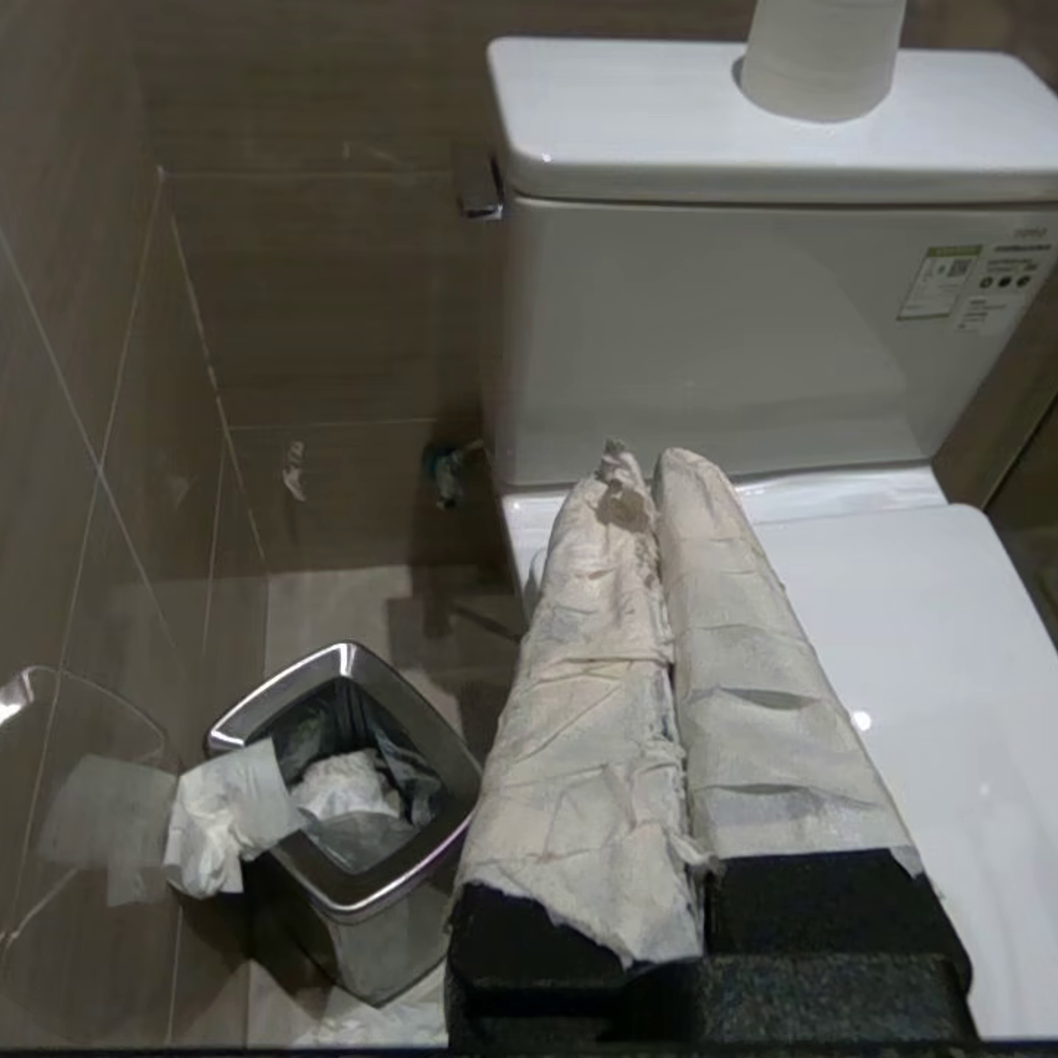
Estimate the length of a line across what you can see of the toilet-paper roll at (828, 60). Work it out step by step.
True span ≈ 10.2 cm
Endpoints: (742, 60), (894, 60)
Span in the image = 894 - 742 = 152 px
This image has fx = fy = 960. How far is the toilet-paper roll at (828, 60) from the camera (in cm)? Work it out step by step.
Distance from the camera = focal length · true span / span in the image = 960 · 10.2 / 152 = 64.4 cm
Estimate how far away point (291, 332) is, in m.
0.982
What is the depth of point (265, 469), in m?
1.131
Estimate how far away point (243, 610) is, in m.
1.106
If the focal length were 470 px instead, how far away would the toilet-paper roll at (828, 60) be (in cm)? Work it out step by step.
Distance from the camera = focal length · true span / span in the image = 470 · 10.2 / 152 = 31.5 cm
